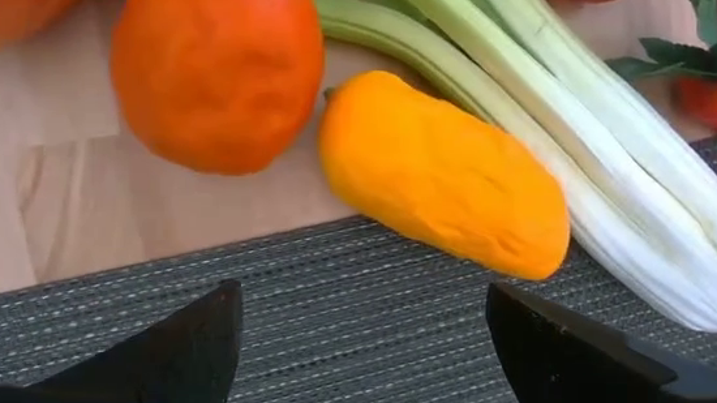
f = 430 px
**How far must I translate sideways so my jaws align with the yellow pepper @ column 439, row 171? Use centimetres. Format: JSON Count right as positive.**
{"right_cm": 3.0}

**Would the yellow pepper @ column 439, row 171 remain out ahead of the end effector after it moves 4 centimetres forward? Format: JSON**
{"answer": true}

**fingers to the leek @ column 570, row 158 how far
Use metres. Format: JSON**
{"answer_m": 0.133}

